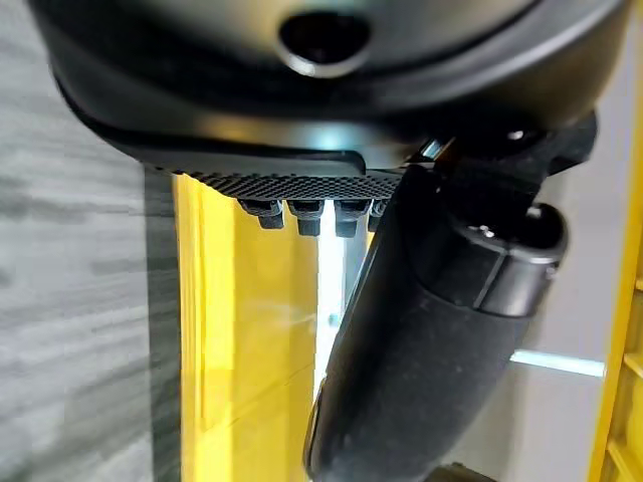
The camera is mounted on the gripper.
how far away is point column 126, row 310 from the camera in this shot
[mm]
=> 632
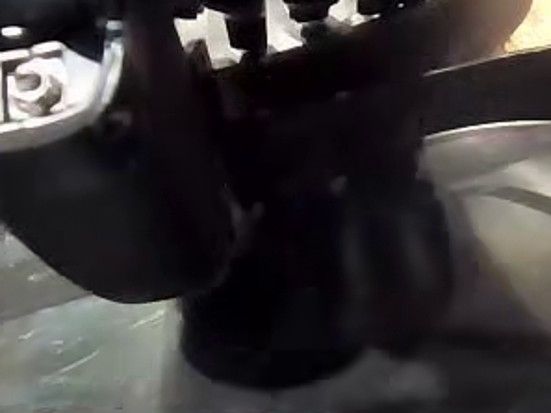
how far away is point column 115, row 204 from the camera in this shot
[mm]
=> 65
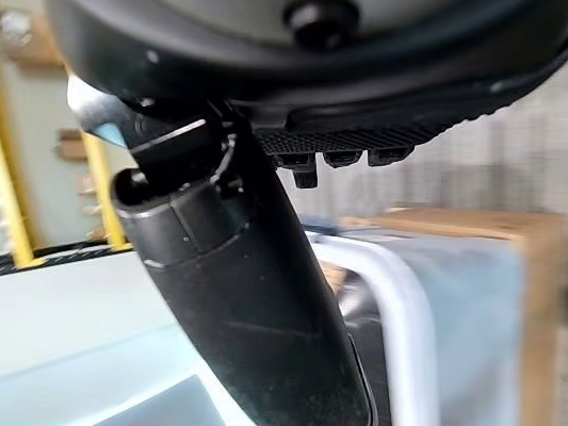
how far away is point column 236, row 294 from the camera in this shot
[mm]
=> 65
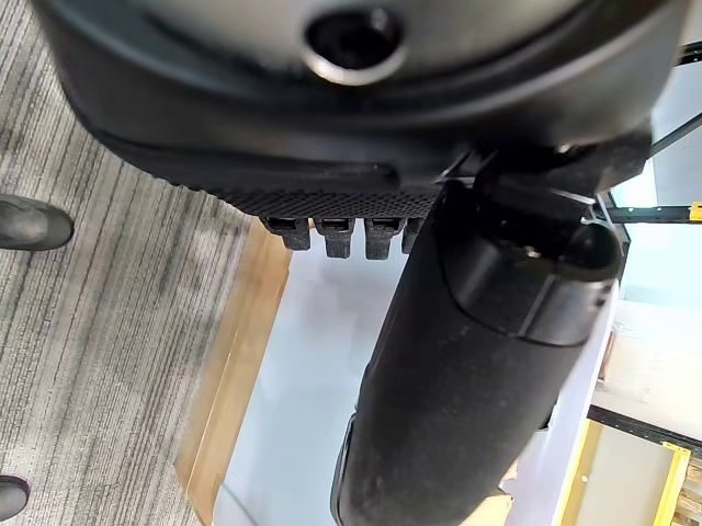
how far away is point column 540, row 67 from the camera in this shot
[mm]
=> 44
